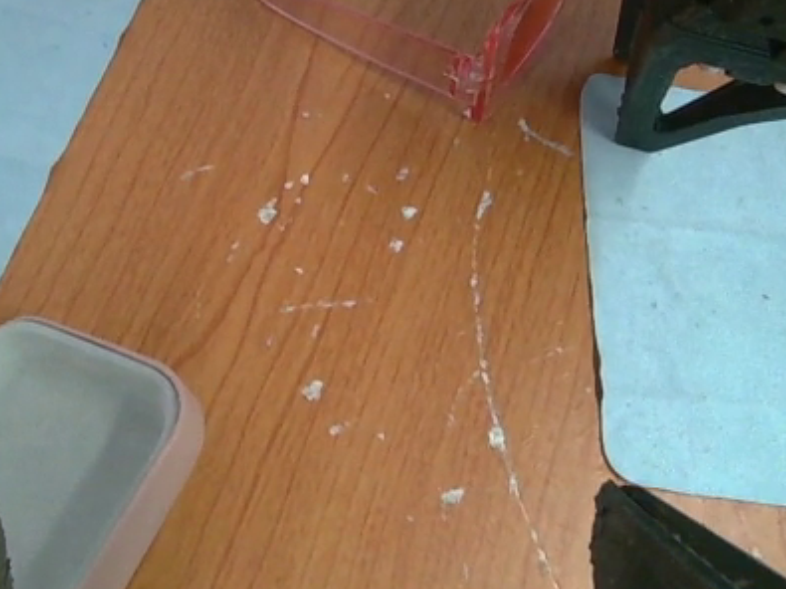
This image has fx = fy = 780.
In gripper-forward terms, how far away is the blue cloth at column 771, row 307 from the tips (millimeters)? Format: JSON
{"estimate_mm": 140}
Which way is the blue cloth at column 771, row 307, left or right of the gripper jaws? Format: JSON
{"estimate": "right"}
